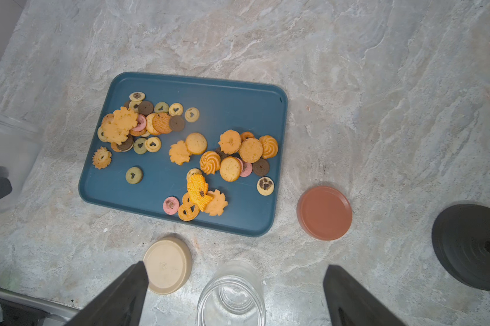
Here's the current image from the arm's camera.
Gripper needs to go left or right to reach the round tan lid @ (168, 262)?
left

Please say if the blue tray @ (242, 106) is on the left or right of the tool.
right

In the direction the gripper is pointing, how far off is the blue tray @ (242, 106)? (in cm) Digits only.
33.7

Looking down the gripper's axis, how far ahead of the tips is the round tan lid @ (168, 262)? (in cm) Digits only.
16.4

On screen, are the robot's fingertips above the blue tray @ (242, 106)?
no

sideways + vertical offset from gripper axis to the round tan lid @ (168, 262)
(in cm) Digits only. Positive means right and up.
-11.4, -20.3

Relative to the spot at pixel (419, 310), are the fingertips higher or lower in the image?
higher

